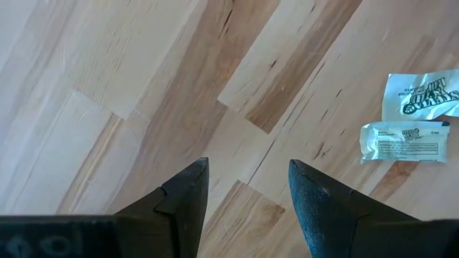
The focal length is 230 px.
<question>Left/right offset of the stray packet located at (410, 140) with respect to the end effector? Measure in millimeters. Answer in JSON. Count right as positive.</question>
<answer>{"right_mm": 115}</answer>
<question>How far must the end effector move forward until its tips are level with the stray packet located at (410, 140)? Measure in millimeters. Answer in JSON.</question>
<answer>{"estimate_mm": 52}</answer>
